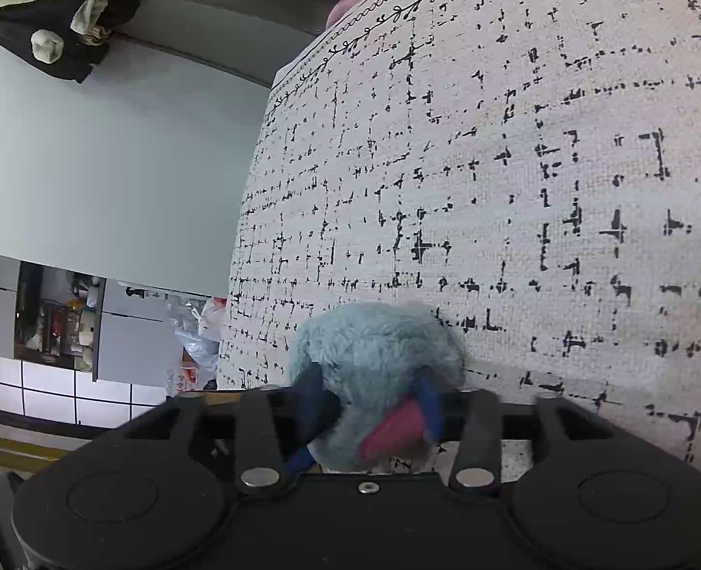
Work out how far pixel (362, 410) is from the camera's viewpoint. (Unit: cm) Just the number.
13.4
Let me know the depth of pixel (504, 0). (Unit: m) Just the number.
0.157
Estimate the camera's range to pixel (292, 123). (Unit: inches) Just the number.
14.9
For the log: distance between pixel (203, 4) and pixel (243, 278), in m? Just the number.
0.456
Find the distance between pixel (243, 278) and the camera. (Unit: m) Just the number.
0.436
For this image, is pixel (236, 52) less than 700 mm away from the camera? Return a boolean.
false
